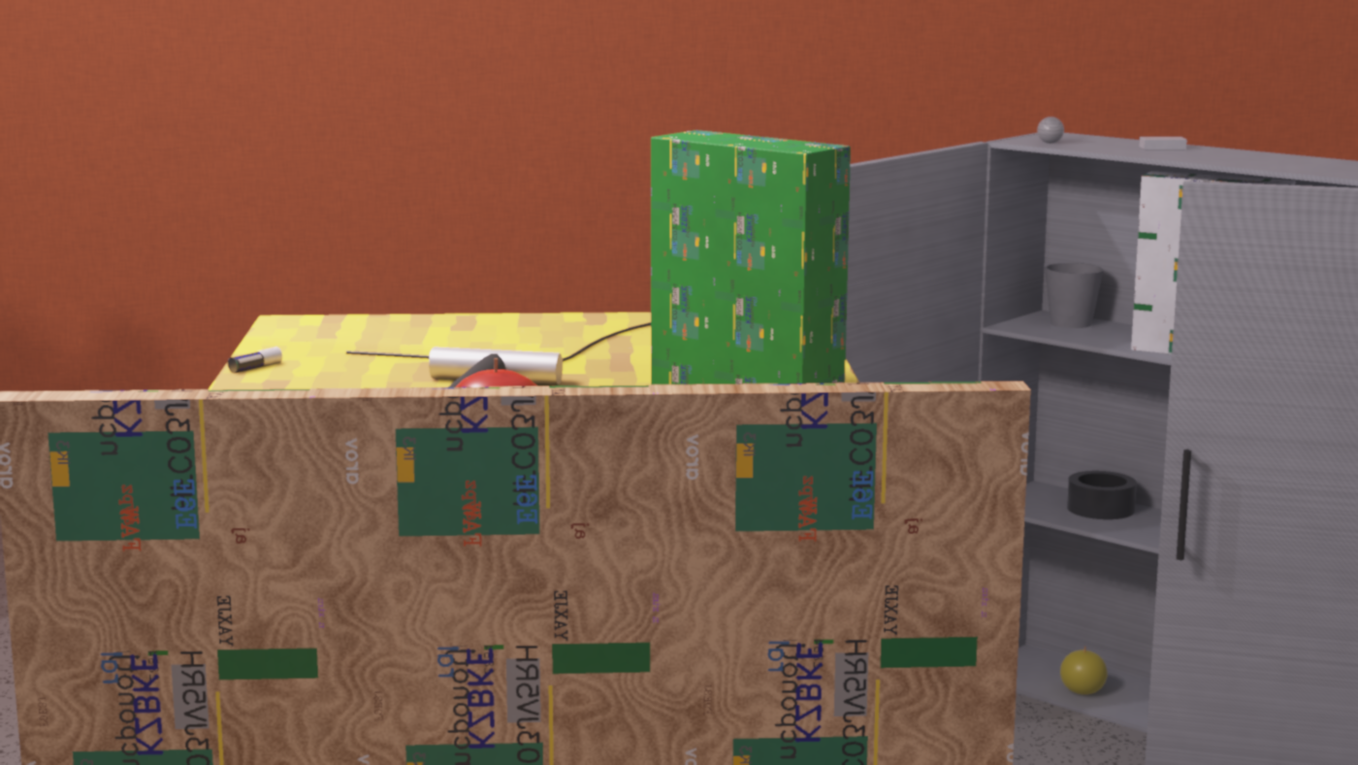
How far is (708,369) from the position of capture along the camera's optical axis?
64.39 inches

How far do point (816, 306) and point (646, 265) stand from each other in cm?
293.1

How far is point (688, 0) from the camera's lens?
4.36m

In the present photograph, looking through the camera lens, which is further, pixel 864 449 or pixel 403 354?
pixel 403 354

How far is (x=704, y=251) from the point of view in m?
1.61

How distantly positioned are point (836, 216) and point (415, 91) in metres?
2.92

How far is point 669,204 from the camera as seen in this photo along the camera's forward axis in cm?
162.8

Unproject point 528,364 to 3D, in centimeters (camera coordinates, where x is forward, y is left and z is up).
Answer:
(167.5, 12.6, 1.5)

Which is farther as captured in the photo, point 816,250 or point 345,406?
point 816,250

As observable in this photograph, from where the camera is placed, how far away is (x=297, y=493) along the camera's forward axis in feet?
3.62

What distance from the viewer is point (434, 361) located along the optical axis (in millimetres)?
1689

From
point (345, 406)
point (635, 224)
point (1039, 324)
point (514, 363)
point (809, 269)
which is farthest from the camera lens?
point (635, 224)

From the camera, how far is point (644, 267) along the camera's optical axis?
4.50m

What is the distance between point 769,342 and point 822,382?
0.05 meters

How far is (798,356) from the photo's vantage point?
1.57 meters

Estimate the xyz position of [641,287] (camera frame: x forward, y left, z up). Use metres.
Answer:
(4.506, 0.084, 0.213)

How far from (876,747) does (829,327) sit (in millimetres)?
505

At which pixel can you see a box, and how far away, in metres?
(748, 259), 1.588 metres
